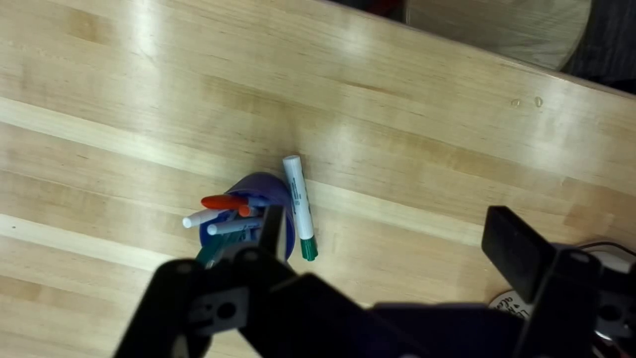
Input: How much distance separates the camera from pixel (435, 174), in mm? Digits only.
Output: 397
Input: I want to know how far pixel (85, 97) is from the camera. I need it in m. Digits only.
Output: 0.38
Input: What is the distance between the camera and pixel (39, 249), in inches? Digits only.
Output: 17
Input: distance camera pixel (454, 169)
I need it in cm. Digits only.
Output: 40
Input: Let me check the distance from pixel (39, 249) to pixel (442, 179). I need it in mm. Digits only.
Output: 466
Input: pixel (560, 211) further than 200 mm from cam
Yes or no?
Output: Yes
